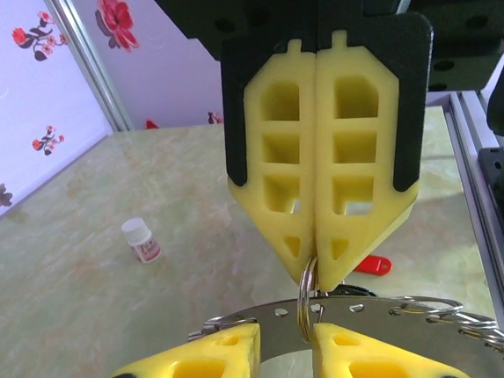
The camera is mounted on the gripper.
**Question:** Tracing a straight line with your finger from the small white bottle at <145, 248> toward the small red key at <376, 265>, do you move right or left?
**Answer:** right

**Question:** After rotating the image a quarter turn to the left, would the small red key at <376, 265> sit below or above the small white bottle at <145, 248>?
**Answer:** above

